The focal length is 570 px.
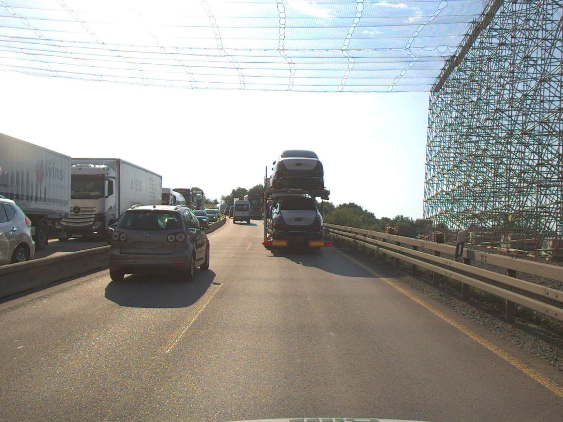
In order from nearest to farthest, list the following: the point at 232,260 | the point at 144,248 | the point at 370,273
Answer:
the point at 144,248 → the point at 370,273 → the point at 232,260

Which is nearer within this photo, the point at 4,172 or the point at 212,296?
the point at 212,296

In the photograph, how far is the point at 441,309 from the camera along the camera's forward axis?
8.96 m

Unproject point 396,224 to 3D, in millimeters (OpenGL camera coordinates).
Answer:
(9291, -1061, -45678)

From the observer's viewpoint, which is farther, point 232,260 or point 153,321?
point 232,260

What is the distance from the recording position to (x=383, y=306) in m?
9.21

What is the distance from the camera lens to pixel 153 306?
906 cm

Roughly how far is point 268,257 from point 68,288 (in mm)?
9211

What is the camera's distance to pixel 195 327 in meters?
7.42

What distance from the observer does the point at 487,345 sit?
651 centimetres

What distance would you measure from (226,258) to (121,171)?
14043 mm

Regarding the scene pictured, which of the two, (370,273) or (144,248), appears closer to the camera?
(144,248)

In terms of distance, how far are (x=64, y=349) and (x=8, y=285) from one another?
4.28 meters

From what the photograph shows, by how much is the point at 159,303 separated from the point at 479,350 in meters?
5.21

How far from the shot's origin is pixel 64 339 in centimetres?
677

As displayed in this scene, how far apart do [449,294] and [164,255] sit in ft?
18.1

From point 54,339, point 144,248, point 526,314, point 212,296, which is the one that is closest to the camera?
point 54,339

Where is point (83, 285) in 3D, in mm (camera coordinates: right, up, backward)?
(-3931, -1420, -11477)

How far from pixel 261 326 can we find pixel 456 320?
9.21 feet

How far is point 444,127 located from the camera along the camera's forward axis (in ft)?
175

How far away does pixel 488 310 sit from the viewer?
28.9 ft

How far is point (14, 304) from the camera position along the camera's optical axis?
30.2 feet

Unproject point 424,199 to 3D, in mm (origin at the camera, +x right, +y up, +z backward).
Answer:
(16093, 1266, -63314)
